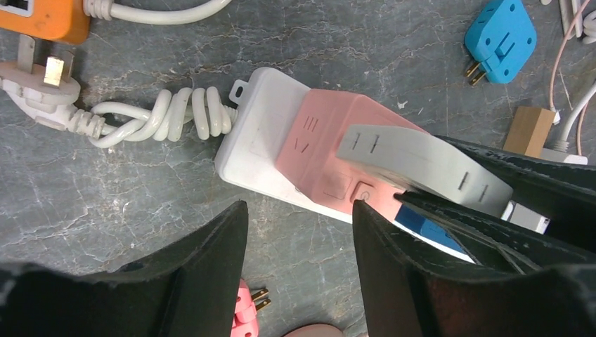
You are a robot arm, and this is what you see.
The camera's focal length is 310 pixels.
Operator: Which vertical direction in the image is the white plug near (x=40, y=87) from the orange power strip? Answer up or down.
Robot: Down.
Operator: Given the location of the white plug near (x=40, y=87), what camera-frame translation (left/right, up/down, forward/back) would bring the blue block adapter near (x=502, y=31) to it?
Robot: Left 30.3 centimeters, then down 7.9 centimeters, then back 11.2 centimeters.
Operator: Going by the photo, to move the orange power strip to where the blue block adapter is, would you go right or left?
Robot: Right.
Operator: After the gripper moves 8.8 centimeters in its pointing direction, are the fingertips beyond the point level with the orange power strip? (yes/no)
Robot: Yes.
